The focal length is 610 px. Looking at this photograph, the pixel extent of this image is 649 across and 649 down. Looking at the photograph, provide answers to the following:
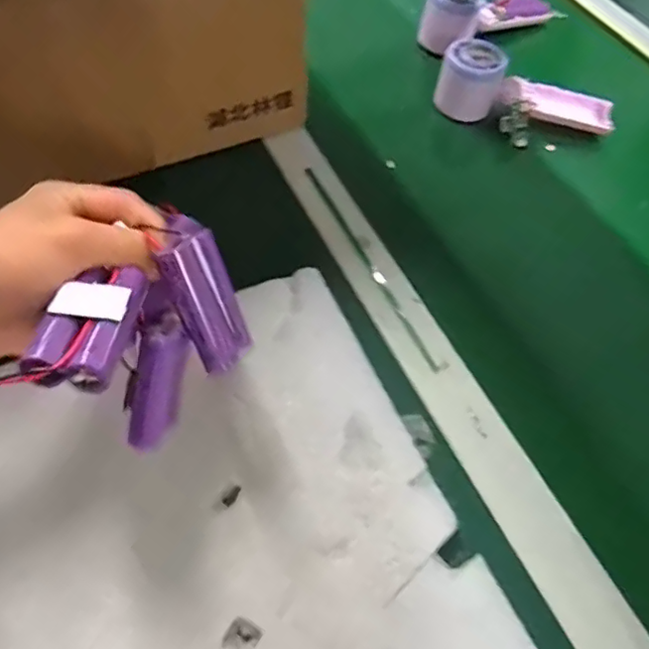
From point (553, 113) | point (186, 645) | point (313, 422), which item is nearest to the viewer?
point (186, 645)

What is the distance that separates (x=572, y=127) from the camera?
1.873ft

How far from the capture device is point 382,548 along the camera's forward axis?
1.117 ft

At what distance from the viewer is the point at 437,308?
66.2 centimetres

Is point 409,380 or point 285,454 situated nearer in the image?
point 285,454

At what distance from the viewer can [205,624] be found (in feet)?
1.025

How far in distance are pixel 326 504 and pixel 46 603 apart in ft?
0.508

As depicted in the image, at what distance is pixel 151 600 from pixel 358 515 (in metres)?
0.120

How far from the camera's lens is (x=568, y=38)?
682 mm

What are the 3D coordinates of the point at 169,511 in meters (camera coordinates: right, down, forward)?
(-0.088, 0.106, 0.344)

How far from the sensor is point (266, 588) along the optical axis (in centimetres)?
32.7

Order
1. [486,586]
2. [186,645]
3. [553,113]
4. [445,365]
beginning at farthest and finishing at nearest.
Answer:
[553,113] > [445,365] > [486,586] > [186,645]

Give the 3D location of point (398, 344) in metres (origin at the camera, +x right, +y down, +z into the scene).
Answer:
(0.053, 0.015, 0.437)

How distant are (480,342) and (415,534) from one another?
0.320 meters

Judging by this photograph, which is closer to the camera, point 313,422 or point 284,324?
point 313,422

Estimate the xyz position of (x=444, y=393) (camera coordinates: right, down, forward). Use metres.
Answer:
(0.081, 0.047, 0.411)

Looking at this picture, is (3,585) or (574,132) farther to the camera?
(574,132)

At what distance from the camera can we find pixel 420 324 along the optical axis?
0.446 metres

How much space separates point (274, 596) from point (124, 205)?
21.8cm

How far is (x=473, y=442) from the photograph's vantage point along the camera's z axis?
39.3 cm

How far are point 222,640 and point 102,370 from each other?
15.7cm

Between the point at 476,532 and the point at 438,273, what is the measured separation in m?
0.357

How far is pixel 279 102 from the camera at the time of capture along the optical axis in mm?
523
